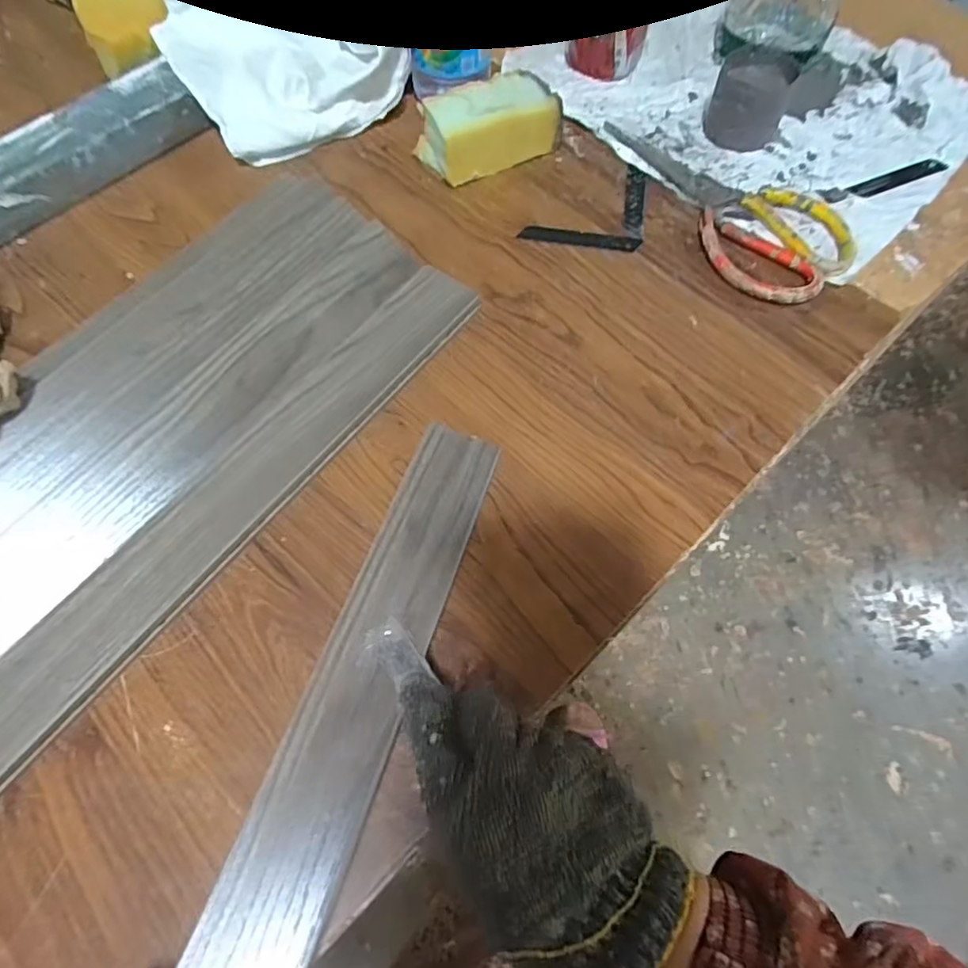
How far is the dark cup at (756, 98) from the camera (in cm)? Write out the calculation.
Edges: (768, 48), (730, 150)
Actual size ≈ 9.7 cm
Apparent size = √((768 − 730)² + (150 − 48)²) = 109 px
Focal length ≈ 590 px
Depth = focal length × actual size / apparent size = 590 × 9.7 / 109 = 52.5 cm
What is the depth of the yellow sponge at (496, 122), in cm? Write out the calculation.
Edges: (414, 152), (560, 100)
Actual size ≈ 13.3 cm
Apparent size = √((560 − 414)² + (152 − 100)²) = 155 px
Depth = focal length × actual size / apparent size = 590 × 13.3 / 155 = 50.6 cm
